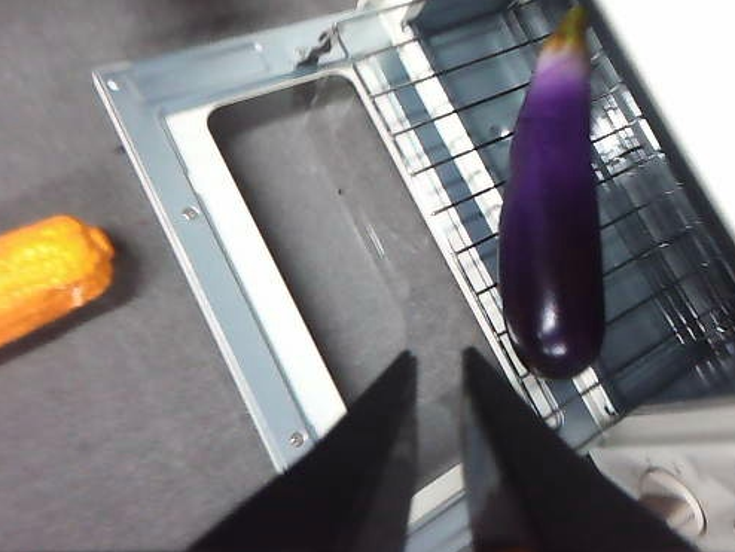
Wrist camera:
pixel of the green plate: no green plate visible
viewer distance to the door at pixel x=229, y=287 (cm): 33.4
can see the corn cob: yes
